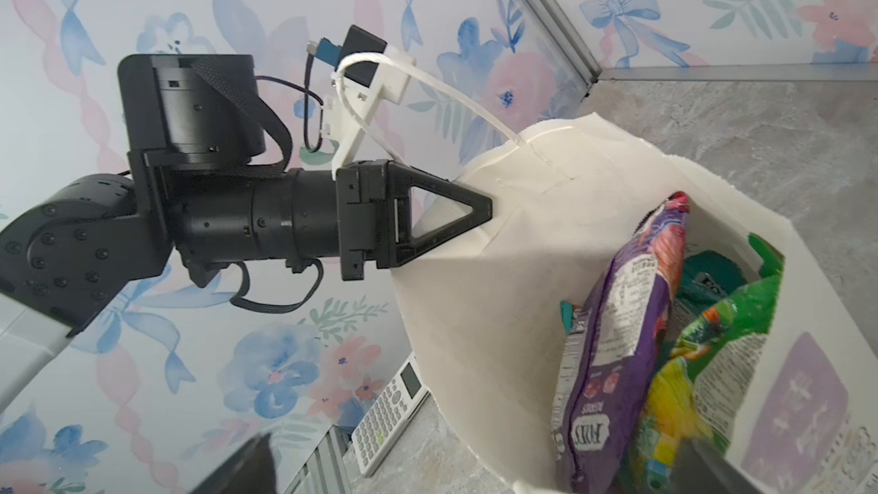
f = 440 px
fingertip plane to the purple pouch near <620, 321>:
14.2 centimeters.
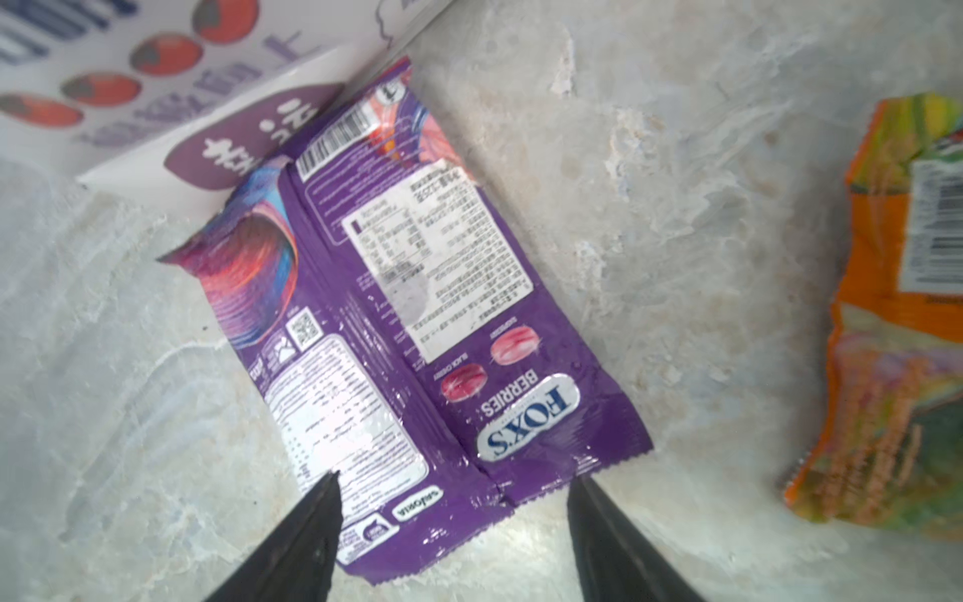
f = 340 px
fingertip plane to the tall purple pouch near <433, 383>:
4.1 centimeters.
